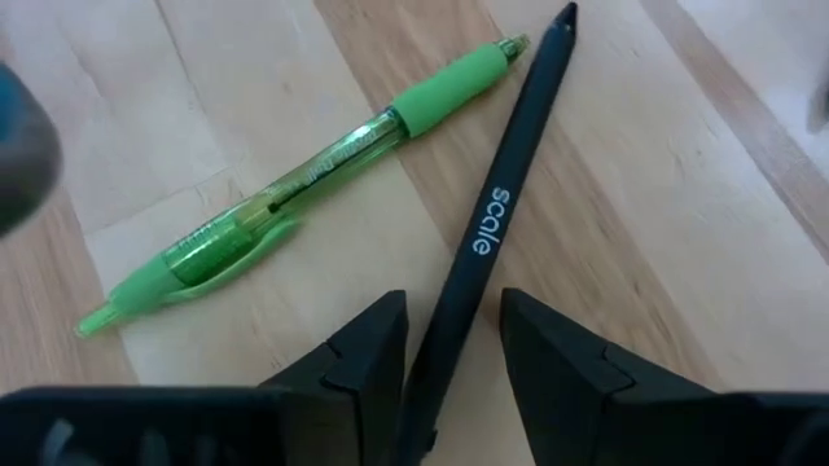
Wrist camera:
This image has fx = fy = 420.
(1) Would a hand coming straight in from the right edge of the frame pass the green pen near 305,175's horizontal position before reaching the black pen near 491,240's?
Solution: no
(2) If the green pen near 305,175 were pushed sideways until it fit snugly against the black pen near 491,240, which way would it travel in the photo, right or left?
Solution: right
